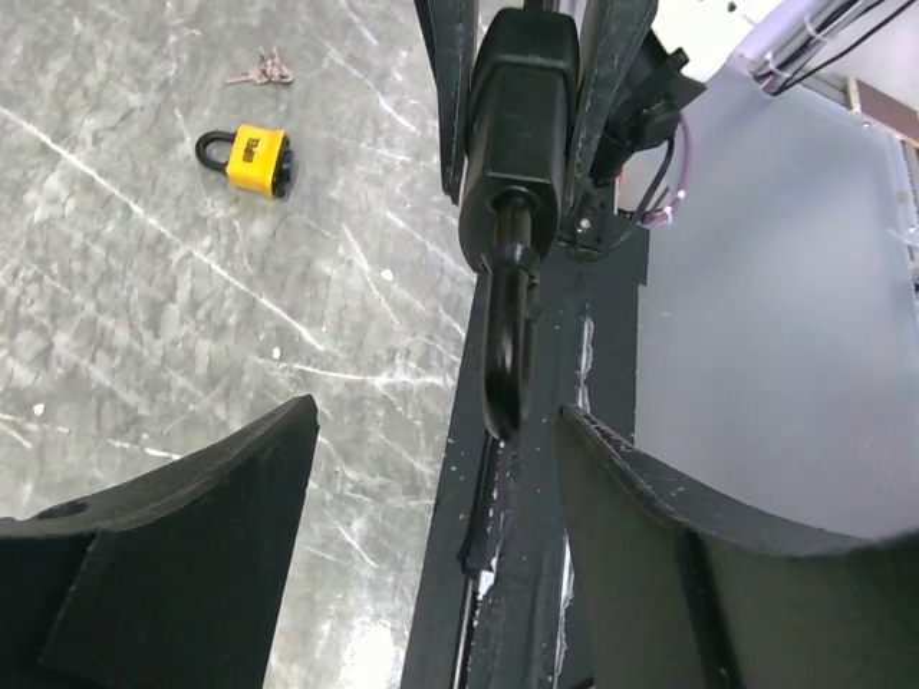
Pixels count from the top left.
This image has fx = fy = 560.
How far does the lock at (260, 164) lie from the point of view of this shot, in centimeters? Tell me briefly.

The camera sees the lock at (260, 164) at a depth of 41.0 centimeters.

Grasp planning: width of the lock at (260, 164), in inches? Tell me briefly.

The lock at (260, 164) is approximately 1.9 inches in width.

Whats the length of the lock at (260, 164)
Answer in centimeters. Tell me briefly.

The longest side of the lock at (260, 164) is approximately 7.2 centimeters.

